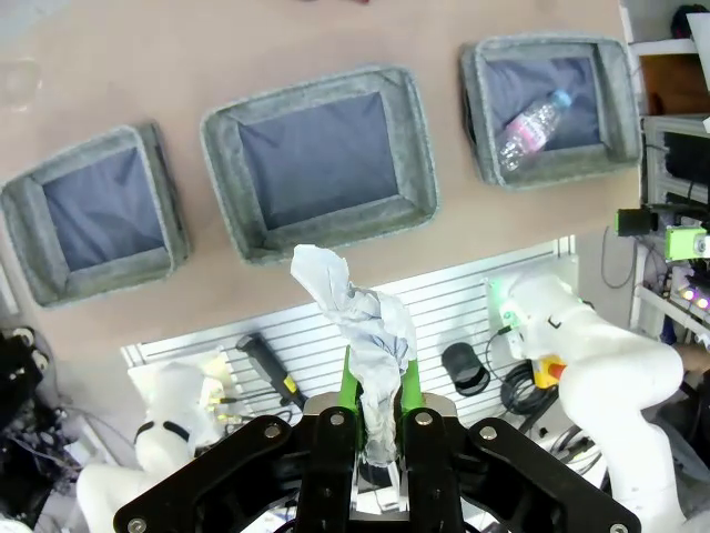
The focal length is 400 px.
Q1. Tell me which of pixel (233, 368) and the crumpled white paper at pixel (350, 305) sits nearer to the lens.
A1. the crumpled white paper at pixel (350, 305)

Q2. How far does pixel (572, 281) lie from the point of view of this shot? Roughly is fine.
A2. 84 cm.

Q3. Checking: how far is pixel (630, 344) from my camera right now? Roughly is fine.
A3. I'd say 56 cm.

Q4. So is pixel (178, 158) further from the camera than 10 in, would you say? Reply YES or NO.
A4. YES.

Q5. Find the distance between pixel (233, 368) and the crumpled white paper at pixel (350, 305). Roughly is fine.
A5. Around 77 cm, point to point.

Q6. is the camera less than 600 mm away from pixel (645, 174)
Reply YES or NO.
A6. NO.

